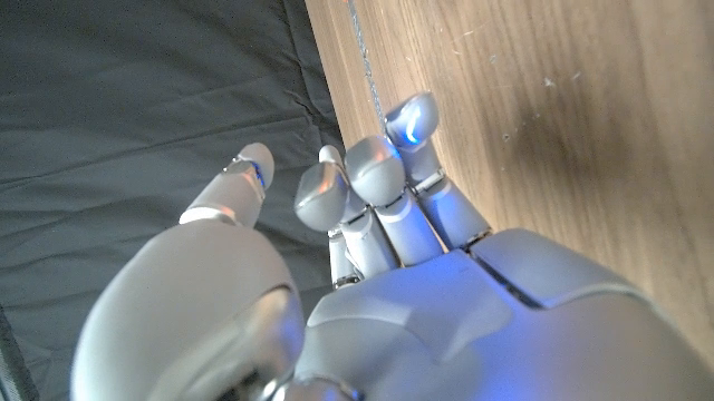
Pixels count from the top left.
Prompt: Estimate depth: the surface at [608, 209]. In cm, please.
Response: 11.6 cm or so.

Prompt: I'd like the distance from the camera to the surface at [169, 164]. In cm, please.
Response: It's 56.4 cm away.

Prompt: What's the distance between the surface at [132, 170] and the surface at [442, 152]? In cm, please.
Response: Just about 65.9 cm.

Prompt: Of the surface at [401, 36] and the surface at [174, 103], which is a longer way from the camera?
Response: The surface at [174, 103], it's more distant.

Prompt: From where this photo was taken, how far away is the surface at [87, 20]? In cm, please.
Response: 52.2 cm, roughly.

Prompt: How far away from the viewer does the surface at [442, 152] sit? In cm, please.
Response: 22.8 cm.

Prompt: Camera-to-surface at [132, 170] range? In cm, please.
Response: Roughly 55.3 cm.

